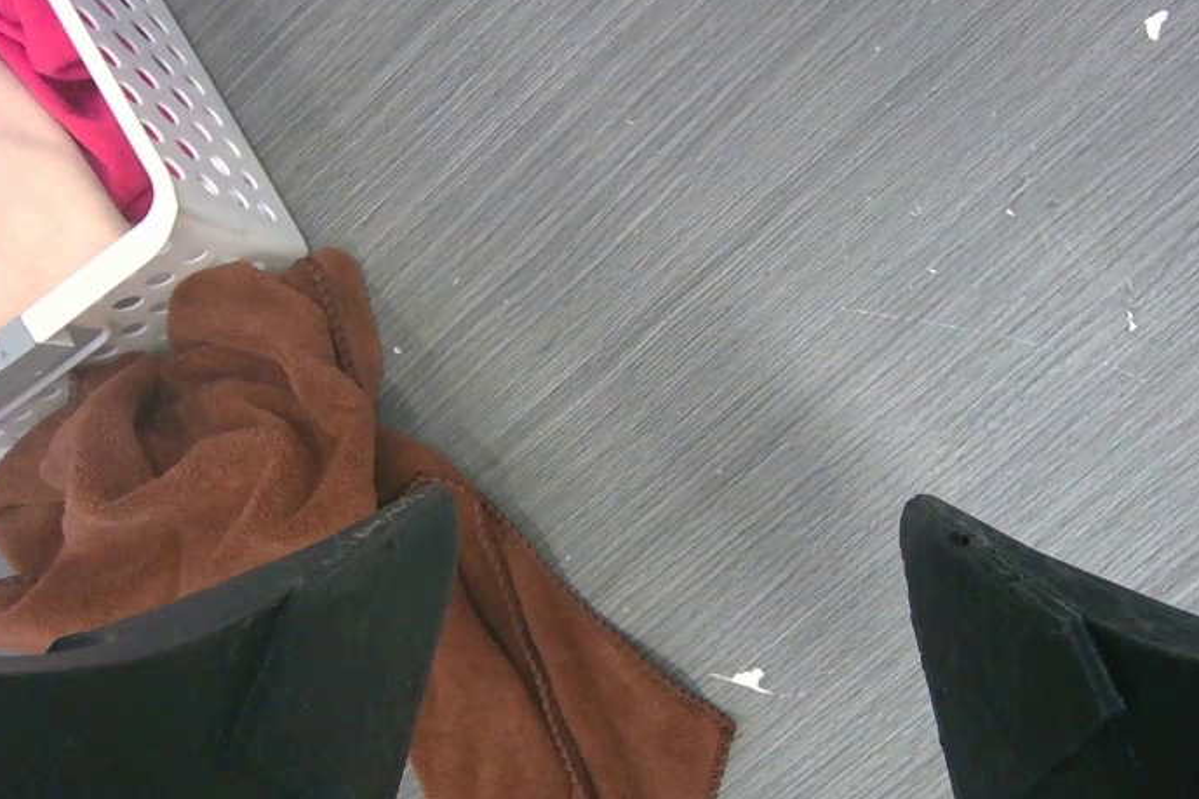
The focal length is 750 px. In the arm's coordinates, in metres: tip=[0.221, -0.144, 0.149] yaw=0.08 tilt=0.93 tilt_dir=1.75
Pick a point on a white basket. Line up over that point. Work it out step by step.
White basket: at (220, 221)
Spot straight below the gripper: (730, 480)
Offset right in the image ~ -0.165 m
Offset up in the image ~ 0.086 m
Image right, in the arm's axes = (cos(yaw), sin(yaw)) = (cos(0.08), sin(0.08)) = (0.997, 0.080)
Image up, in the arm's axes = (-sin(yaw), cos(yaw)) = (-0.080, 0.997)
Move = offset right * image right + offset up * image up = -0.165 * (0.997, 0.080) + 0.086 * (-0.080, 0.997) = (-0.171, 0.073) m
Goal = tip + move = (0.221, -0.144) + (-0.171, 0.073) = (0.050, -0.071) m
Distance to move = sqrt((-0.171)**2 + 0.073**2) = 0.186 m
Lined up already (within 0.02 m)? 0.186 >= 0.02, so no
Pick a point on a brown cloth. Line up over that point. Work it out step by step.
Brown cloth: at (214, 453)
Spot straight below the gripper: (730, 480)
Offset right in the image ~ -0.156 m
Offset up in the image ~ 0.009 m
Image right, in the arm's axes = (cos(yaw), sin(yaw)) = (cos(0.08), sin(0.08)) = (0.997, 0.080)
Image up, in the arm's axes = (-sin(yaw), cos(yaw)) = (-0.080, 0.997)
Move = offset right * image right + offset up * image up = -0.156 * (0.997, 0.080) + 0.009 * (-0.080, 0.997) = (-0.156, -0.004) m
Goal = tip + move = (0.221, -0.144) + (-0.156, -0.004) = (0.065, -0.148) m
Distance to move = sqrt((-0.156)**2 + (-0.004)**2) = 0.156 m
Lined up already (within 0.02 m)? 0.156 >= 0.02, so no
